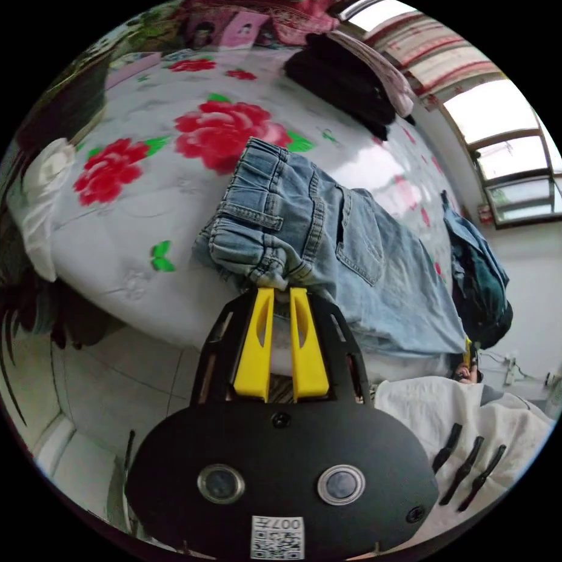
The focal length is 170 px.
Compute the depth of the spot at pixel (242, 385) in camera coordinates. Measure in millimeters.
61 mm
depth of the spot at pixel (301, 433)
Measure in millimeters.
40 mm
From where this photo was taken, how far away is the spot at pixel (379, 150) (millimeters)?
423 mm
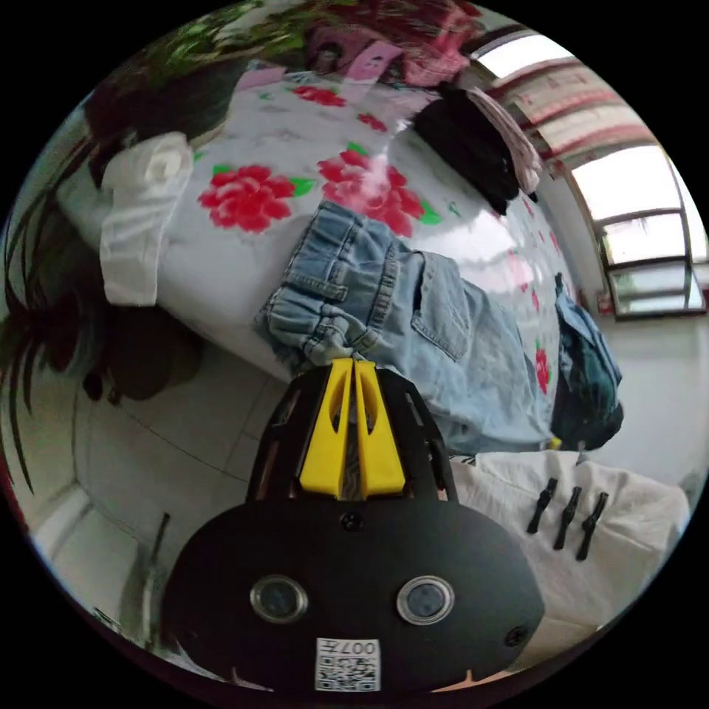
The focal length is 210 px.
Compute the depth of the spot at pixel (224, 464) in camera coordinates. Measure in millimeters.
921 mm
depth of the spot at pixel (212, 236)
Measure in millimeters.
190 mm
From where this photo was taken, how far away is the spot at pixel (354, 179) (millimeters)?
277 mm
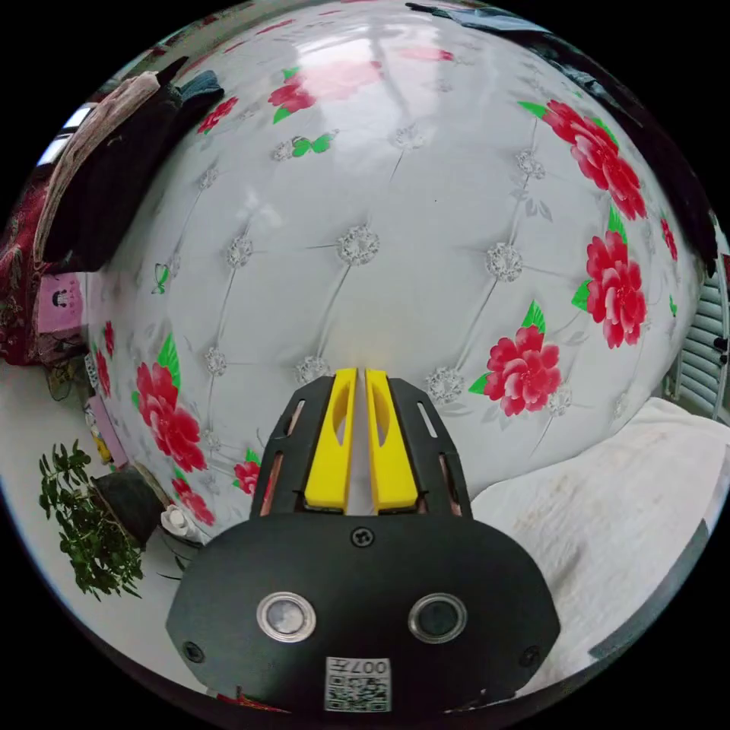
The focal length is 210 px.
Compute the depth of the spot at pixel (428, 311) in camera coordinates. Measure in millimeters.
167 mm
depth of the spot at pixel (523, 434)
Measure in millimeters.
179 mm
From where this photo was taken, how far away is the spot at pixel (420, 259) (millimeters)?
158 mm
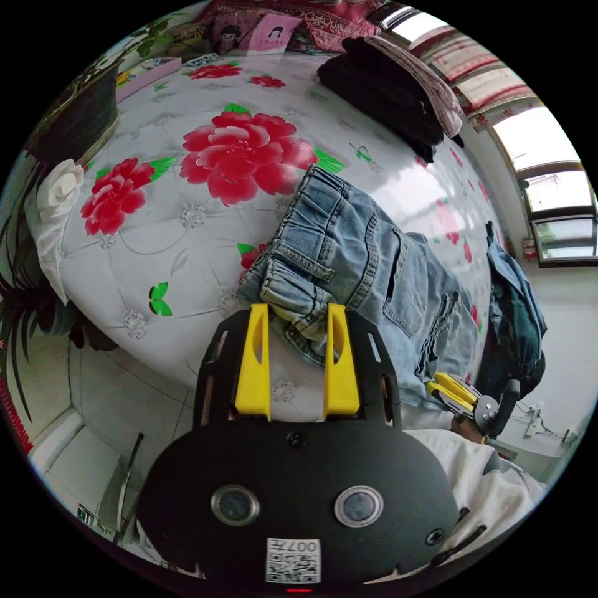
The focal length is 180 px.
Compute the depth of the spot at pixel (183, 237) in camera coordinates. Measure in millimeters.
169 mm
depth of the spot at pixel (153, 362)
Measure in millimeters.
157 mm
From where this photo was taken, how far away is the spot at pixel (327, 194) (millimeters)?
189 mm
